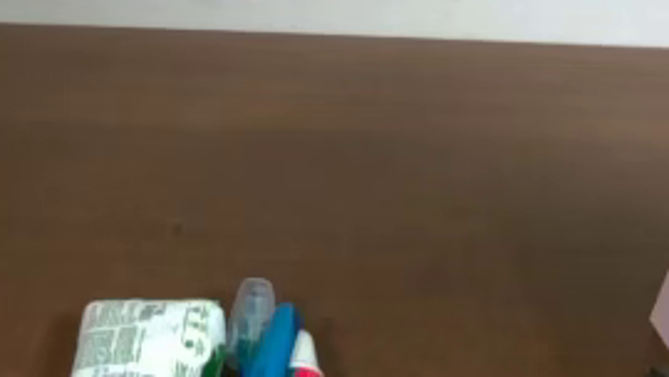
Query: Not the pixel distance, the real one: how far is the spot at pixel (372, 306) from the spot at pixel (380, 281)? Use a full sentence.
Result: The straight-line distance between the spot at pixel (372, 306) and the spot at pixel (380, 281) is 1.9 cm.
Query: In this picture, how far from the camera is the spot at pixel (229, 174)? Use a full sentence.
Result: The photo places the spot at pixel (229, 174) at a depth of 45.0 cm.
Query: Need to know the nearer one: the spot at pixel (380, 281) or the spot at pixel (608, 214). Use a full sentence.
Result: Comparing how far the spot at pixel (380, 281) and the spot at pixel (608, 214) are from the camera, the nearer is the spot at pixel (380, 281).
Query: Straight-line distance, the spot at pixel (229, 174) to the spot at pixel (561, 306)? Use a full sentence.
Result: The distance of the spot at pixel (229, 174) from the spot at pixel (561, 306) is about 18.5 cm.
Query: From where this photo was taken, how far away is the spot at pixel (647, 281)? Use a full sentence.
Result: The photo places the spot at pixel (647, 281) at a depth of 40.7 cm.
